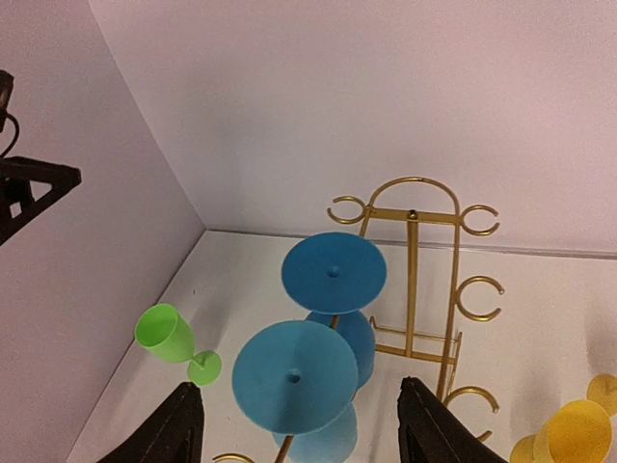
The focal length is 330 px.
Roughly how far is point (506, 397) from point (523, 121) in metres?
0.431

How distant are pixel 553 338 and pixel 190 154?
2.717 feet

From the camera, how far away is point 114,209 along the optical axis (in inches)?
24.89

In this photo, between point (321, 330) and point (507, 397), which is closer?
point (321, 330)

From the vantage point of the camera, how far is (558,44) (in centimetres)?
31.9

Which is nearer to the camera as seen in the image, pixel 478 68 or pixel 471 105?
pixel 478 68

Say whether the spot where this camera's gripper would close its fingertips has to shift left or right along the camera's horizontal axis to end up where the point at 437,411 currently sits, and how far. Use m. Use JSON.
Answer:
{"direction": "right", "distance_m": 0.035}

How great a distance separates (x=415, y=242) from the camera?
29.9 centimetres

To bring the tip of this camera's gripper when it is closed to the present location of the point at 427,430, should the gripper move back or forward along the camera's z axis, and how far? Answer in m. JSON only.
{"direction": "back", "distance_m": 0.025}

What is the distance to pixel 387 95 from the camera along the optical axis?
1.596 feet

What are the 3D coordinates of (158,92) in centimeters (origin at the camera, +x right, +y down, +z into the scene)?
(-30.4, -29.7, 61.6)

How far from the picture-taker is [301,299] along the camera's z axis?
21.8 centimetres

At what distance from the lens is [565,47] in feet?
1.038

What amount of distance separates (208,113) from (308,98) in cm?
21.8

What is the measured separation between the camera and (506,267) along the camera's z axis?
55.9 cm

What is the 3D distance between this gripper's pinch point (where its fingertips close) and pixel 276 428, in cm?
8.7

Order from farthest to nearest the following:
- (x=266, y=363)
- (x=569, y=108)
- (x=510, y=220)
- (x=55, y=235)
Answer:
1. (x=510, y=220)
2. (x=55, y=235)
3. (x=569, y=108)
4. (x=266, y=363)

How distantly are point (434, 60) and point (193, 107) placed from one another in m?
0.464

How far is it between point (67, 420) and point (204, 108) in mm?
716

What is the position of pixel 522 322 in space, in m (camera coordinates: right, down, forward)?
(0.381, 0.157, 0.474)

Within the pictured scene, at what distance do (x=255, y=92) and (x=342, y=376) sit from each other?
51.4 centimetres

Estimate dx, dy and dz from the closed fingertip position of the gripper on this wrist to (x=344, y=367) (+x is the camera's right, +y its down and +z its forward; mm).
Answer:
(26, 27, 91)

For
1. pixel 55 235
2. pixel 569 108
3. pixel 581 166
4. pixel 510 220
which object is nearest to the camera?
pixel 569 108

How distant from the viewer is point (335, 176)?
637mm

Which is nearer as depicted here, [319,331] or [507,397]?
[319,331]

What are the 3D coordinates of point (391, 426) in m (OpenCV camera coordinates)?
(0.135, 0.292, 0.427)

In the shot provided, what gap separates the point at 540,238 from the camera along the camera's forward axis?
1.835ft
